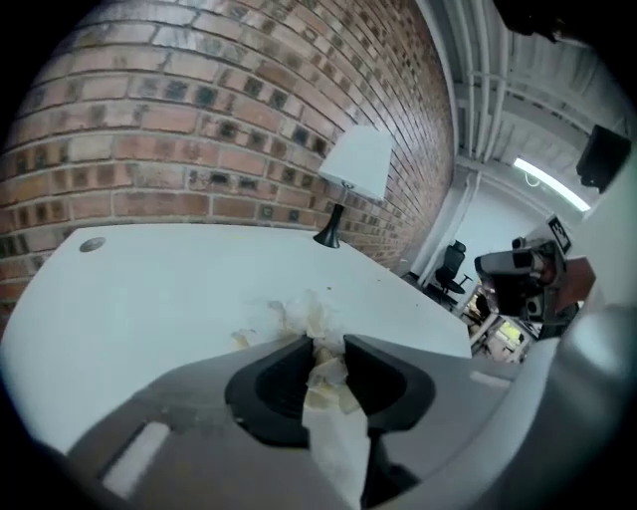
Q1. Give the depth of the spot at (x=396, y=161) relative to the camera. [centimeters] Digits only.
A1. 72.5

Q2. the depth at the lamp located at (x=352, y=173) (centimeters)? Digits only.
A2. 33.8

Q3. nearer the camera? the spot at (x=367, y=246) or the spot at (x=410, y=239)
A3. spot at (x=367, y=246)

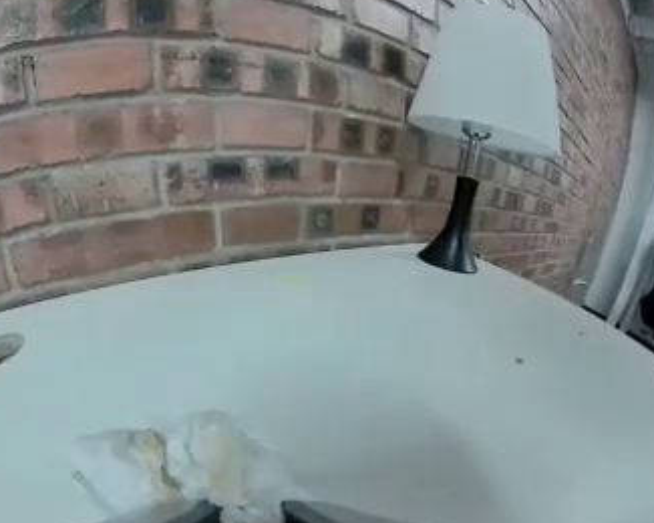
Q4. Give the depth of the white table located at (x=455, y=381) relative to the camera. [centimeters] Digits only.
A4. 21.6

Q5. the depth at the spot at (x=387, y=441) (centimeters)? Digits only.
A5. 15.1

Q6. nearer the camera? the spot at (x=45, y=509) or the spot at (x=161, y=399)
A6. spot at (x=45, y=509)

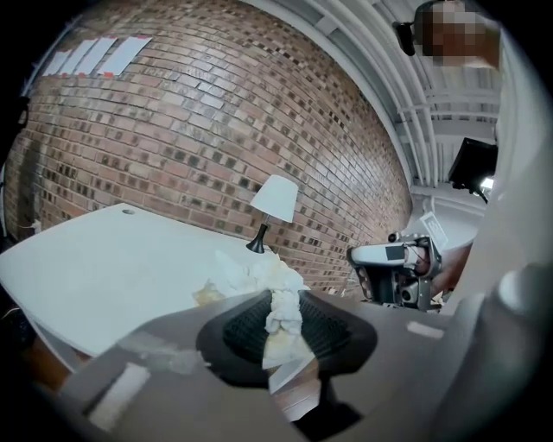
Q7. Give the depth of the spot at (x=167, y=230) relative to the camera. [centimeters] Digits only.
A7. 40.9

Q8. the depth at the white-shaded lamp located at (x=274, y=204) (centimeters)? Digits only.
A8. 52.9

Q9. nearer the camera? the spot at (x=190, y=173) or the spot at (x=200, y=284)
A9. spot at (x=200, y=284)

